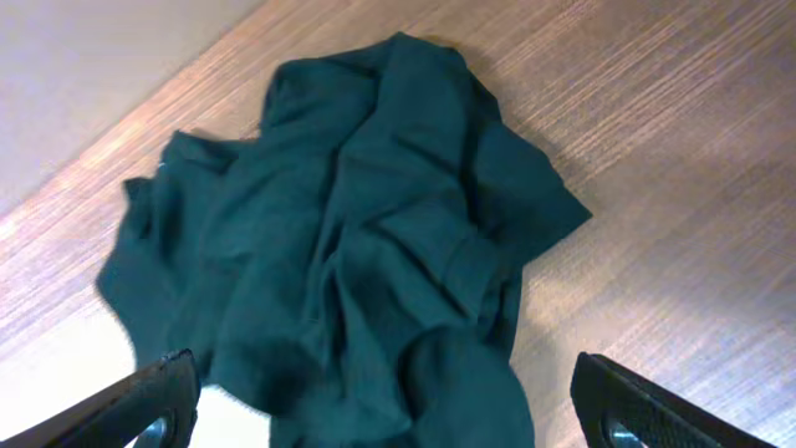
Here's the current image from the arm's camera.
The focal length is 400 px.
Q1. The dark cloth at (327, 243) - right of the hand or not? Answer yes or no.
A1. No

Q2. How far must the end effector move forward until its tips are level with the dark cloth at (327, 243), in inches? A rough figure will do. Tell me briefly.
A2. The approach-axis offset between the TCP and the dark cloth at (327, 243) is 4 inches.

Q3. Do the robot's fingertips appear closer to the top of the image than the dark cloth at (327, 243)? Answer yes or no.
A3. No.

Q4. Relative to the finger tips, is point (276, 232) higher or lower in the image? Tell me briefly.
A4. In the image, point (276, 232) appears higher than the finger tips.

